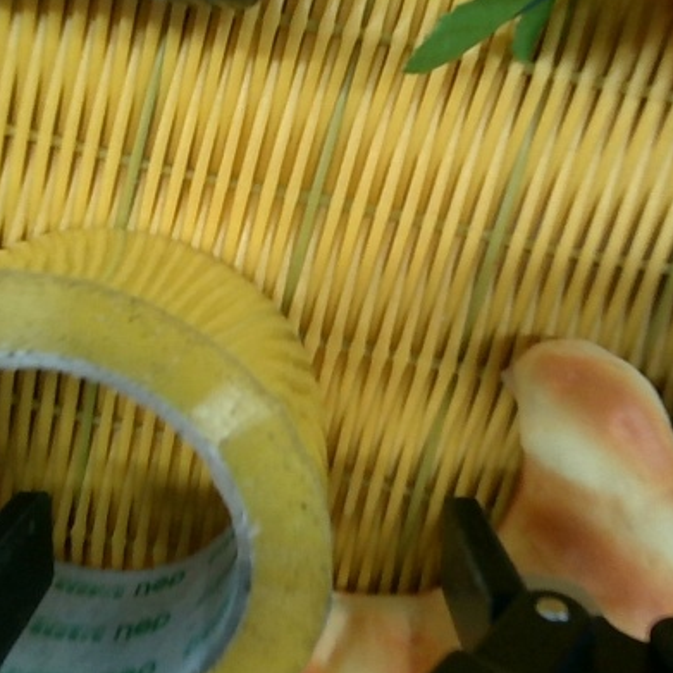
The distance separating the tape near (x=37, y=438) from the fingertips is 0.06 meters.
